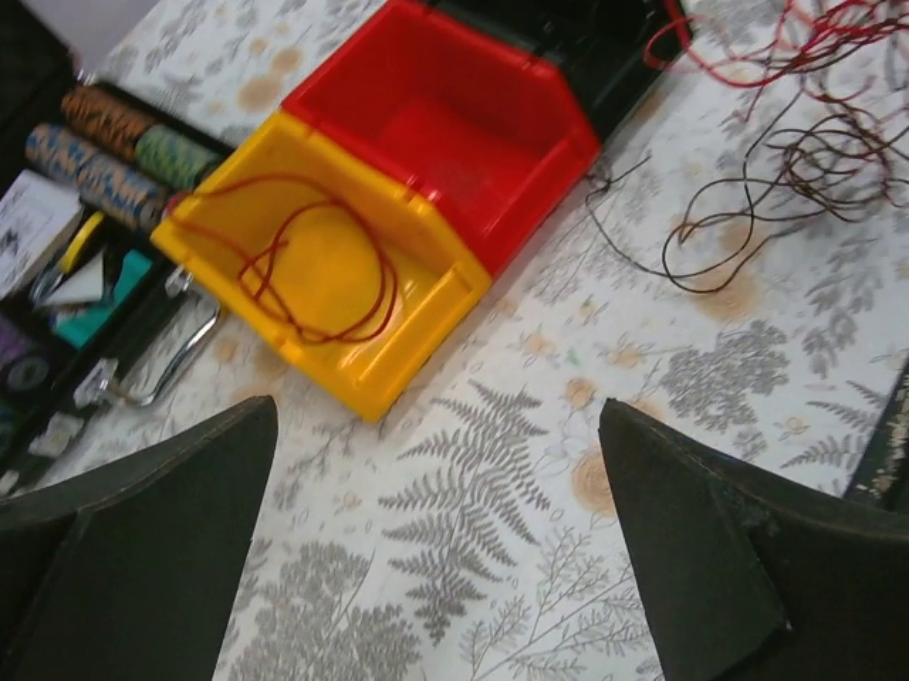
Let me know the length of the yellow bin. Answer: Around 18.3 cm long.
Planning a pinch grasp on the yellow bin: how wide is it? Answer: That'd be about 11.9 cm.
